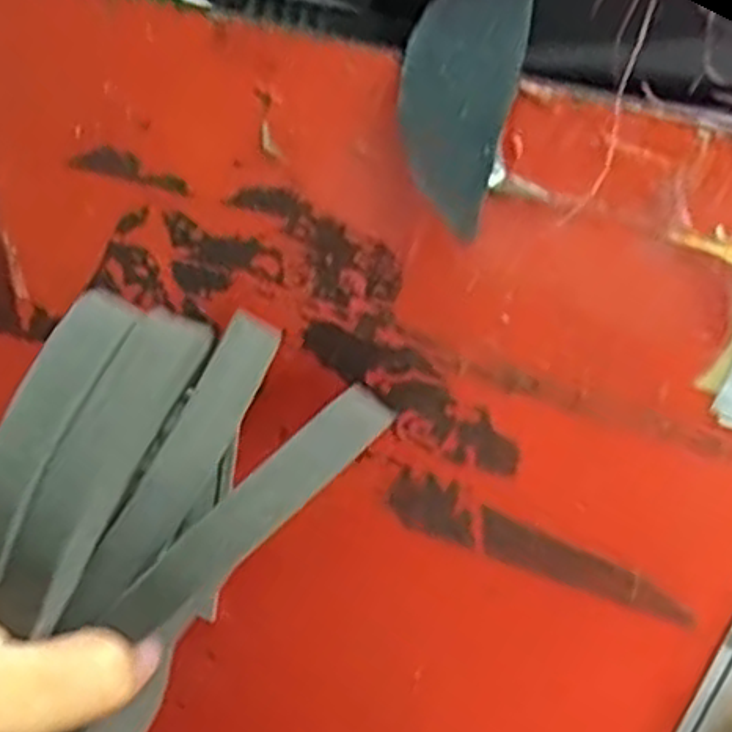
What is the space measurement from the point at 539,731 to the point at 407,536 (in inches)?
3.34

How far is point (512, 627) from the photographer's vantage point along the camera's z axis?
1.010 ft

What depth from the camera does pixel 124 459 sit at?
0.245 meters

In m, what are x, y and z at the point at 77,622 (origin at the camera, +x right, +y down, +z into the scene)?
(-0.079, 0.070, 0.255)

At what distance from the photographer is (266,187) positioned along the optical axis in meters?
0.270

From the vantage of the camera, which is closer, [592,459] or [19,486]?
[19,486]

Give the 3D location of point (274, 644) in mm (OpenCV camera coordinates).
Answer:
(-33, 102, 346)

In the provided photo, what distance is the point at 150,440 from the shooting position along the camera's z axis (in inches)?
9.88

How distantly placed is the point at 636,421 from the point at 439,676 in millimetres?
123

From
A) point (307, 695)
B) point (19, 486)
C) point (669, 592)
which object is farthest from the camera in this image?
point (307, 695)

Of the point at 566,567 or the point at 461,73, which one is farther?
the point at 566,567

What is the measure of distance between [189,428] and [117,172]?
8.2 cm

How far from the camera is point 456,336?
0.890ft

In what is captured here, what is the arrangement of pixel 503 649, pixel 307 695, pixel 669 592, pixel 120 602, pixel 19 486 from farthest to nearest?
pixel 307 695 → pixel 503 649 → pixel 669 592 → pixel 120 602 → pixel 19 486

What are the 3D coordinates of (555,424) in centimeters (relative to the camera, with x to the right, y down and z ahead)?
(5.1, 1.7, 27.3)

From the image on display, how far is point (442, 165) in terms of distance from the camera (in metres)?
0.237

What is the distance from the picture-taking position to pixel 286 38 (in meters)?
0.256

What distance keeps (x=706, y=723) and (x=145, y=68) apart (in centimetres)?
24.7

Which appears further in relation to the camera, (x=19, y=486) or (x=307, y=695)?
(x=307, y=695)

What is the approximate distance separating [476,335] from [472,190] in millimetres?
46

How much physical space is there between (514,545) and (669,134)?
0.399 ft

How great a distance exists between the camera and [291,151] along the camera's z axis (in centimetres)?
26.3

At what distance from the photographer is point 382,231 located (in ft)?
0.869
